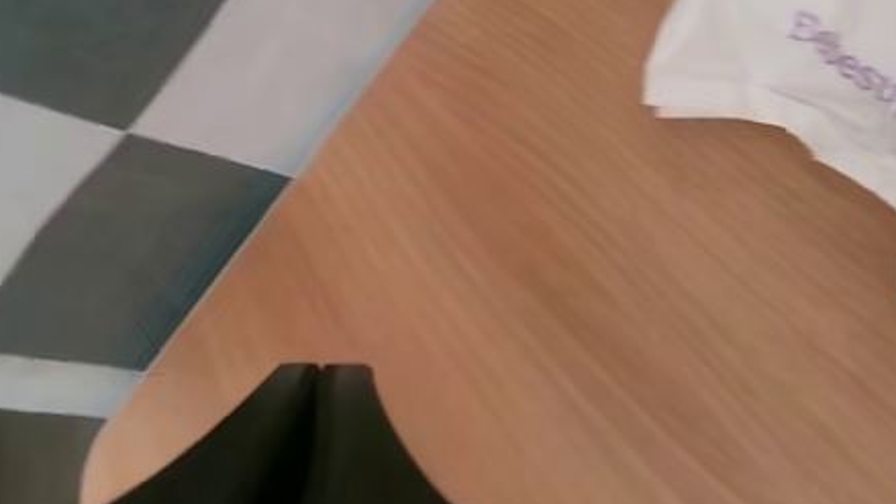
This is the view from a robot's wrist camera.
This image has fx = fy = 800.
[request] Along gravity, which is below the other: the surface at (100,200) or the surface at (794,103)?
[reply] the surface at (794,103)
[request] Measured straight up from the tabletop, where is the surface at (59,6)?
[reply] 0.142 metres
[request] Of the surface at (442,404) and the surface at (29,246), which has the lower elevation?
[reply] the surface at (442,404)
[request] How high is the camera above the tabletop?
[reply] 0.257 metres
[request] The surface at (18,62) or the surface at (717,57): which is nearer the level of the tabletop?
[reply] the surface at (717,57)
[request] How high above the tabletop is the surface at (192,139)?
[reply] 0.060 metres
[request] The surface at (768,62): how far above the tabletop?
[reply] 0.045 metres
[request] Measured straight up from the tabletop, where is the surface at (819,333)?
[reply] 0.000 metres
